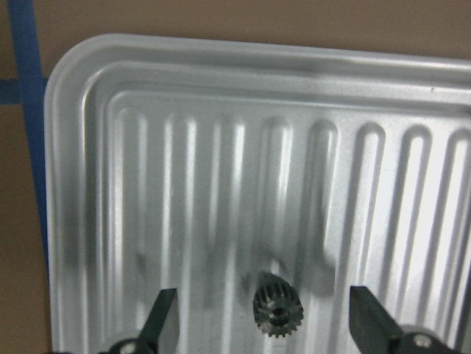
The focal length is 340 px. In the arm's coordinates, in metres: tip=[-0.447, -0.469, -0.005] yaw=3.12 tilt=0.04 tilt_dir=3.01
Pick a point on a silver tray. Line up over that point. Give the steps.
Silver tray: at (210, 164)
Going straight down, the gripper lands at: (262, 300)
Gap right in the image ≈ -0.021 m
Gap up in the image ≈ 0.066 m
Image right, in the arm's axes = (cos(yaw), sin(yaw)) = (cos(3.12), sin(3.12)) = (-1.000, 0.022)
Image up, in the arm's axes = (-sin(yaw), cos(yaw)) = (-0.022, -1.000)
Move = gap right × image right + gap up × image up = -0.021 × (-1.000, 0.022) + 0.066 × (-0.022, -1.000) = (0.020, -0.066) m
Goal = tip + move = (-0.447, -0.469) + (0.020, -0.066) = (-0.427, -0.535) m
Length of the move = √(0.020² + (-0.066)²) = 0.069 m
Lined up before the move (within 0.02 m)? 0.069 ≥ 0.02, so no
